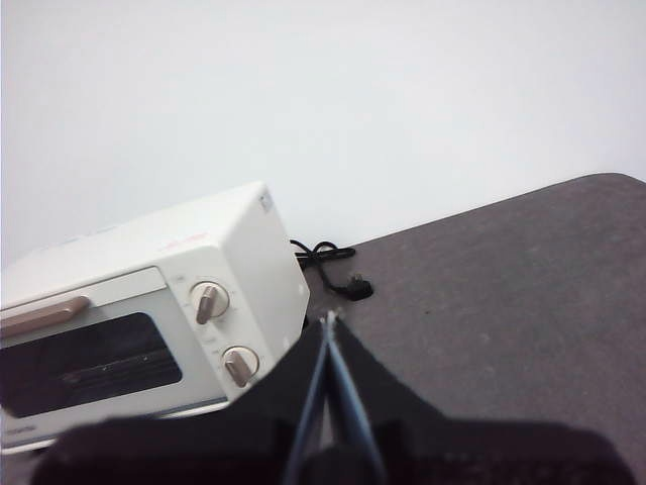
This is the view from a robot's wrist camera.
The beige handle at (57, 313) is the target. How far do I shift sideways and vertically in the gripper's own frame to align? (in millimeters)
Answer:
Move 246 mm left and 137 mm down.
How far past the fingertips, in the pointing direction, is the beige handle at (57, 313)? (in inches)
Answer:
9.6 in along the approach axis.
